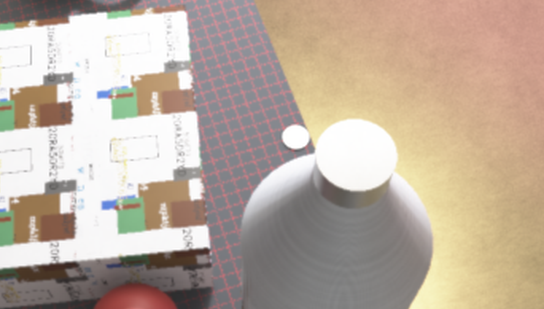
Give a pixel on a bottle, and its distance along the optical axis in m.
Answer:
(328, 273), 0.348 m

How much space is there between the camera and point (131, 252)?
1.789 ft

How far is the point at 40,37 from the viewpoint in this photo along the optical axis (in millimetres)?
627

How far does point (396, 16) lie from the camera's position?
1516mm

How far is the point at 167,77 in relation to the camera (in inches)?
24.09

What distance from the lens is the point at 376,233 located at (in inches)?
13.36

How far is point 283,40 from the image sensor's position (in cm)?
148.7

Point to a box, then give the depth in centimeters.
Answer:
(81, 160), 57.7 centimeters

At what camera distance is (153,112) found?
0.597 metres

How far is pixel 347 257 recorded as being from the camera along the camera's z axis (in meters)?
0.342
